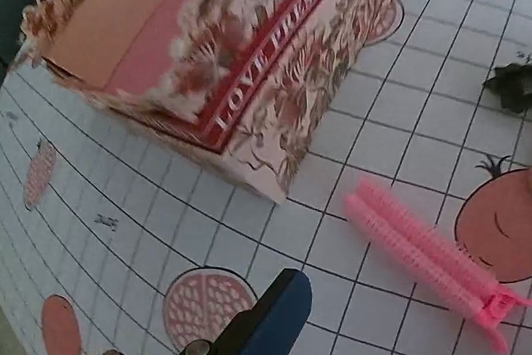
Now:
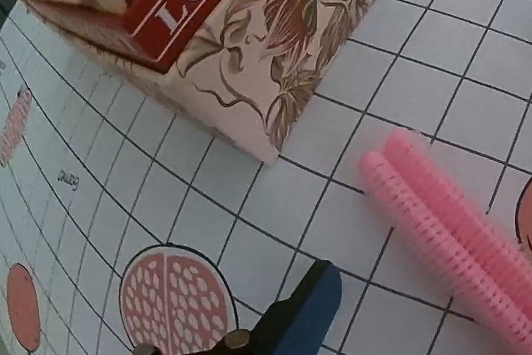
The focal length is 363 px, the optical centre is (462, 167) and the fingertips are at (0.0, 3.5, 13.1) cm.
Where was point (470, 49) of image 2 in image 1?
[418, 110]
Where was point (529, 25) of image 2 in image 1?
[462, 86]
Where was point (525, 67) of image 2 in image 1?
[459, 120]
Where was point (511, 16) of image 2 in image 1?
[448, 79]
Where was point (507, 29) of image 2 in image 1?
[445, 91]
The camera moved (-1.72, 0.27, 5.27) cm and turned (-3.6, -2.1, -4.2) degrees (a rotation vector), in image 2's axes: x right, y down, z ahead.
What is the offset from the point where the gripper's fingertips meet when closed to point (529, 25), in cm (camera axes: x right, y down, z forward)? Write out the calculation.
Match in image 1: (462, 86)
Lens distortion: too large to triangulate
Depth ≈ 14.3 cm
Right of the camera ≈ 2.8 cm
Down from the camera ≈ -6.0 cm
From the fingertips = (right, down, depth) - fingertips = (2.8, -6.0, 14.3) - (0.0, 3.5, 13.1) = (2.8, -9.5, 1.2) cm
Between the fingers? no
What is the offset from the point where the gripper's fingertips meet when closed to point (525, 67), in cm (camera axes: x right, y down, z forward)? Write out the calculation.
Match in image 1: (459, 120)
Lens distortion: small
Corrected for the turn = (459, 120) rotated by (3.6, 2.1, 4.2) degrees = (477, 97)
Parallax in x = 477 - 525 = -48 px
Pixels from centre = 477 - 462 = 15 px
Depth = (focal length · move right - pixels from centre · move ahead) / parallax = (363 · (-1.72) - 15 · 5.27) / (-48) = (-624.36 - 79.05) / (-48) = -703.41 / (-48) = 14.7 cm
Right of the camera ≈ 2.6 cm
Down from the camera ≈ -4.2 cm
From the fingertips = (right, down, depth) - fingertips = (2.6, -4.2, 14.7) - (0.0, 3.5, 13.1) = (2.6, -7.7, 1.6) cm
Between the fingers? no
